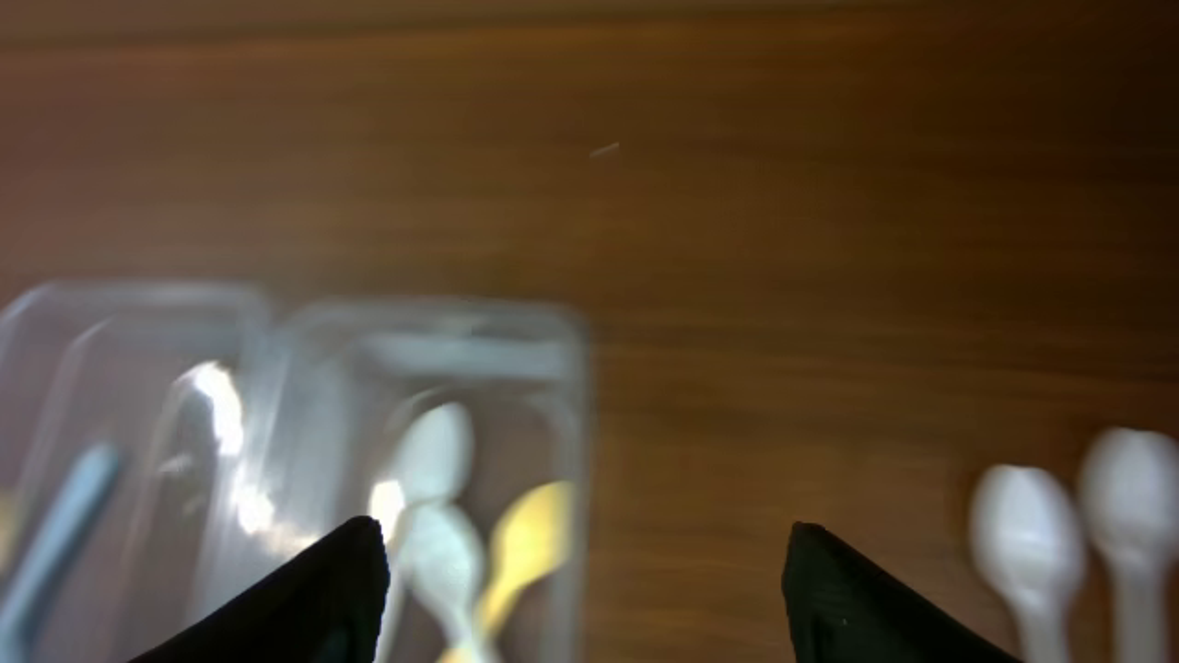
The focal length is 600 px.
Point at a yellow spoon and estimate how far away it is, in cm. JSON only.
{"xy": [529, 540], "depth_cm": 30.4}
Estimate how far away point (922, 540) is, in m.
0.294
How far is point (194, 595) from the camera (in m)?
0.319
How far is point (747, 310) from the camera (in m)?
0.339
